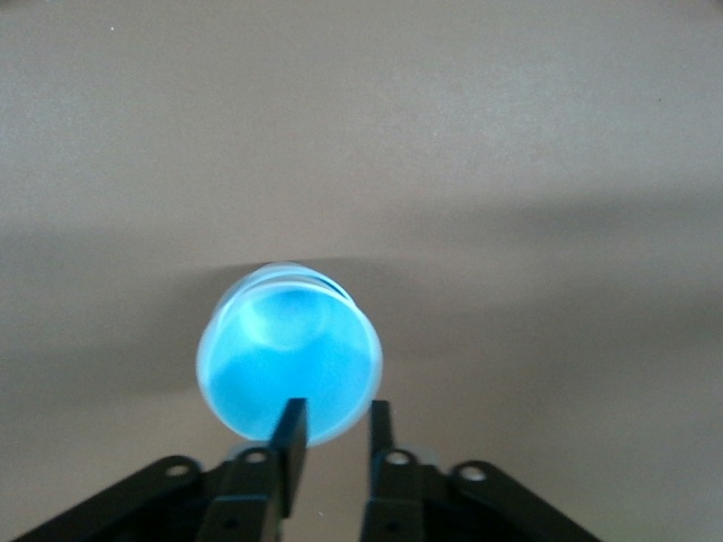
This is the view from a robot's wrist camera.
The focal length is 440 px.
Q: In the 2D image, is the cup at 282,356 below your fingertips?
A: No.
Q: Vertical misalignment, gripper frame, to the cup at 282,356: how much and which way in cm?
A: Up by 0.3 cm.
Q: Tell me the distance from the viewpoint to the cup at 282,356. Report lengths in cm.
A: Around 27.1 cm.
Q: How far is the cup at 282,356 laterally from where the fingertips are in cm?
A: Left by 4.1 cm.
